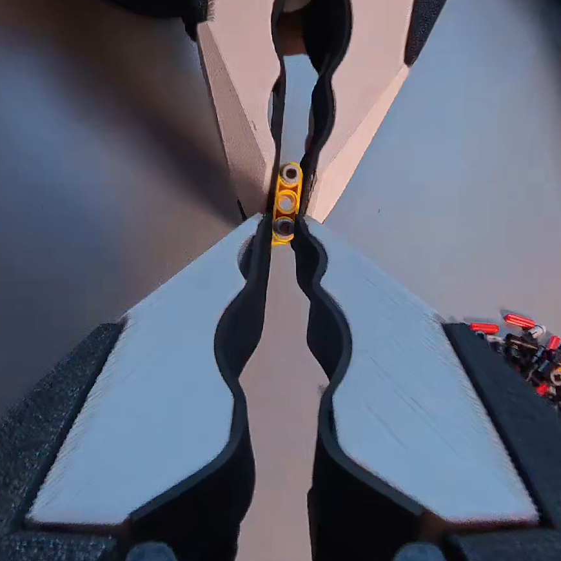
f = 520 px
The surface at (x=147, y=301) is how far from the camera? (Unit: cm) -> I'd say 10.1 centimeters.
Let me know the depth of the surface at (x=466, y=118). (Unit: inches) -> It's roughly 13.1 inches from the lens.
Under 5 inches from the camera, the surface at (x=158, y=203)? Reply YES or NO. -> NO.
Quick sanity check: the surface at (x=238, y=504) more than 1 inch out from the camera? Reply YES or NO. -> YES.
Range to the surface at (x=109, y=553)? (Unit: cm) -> Close to 6.1 centimeters.
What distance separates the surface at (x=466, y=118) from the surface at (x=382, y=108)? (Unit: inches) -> Roughly 7.9 inches in a straight line.
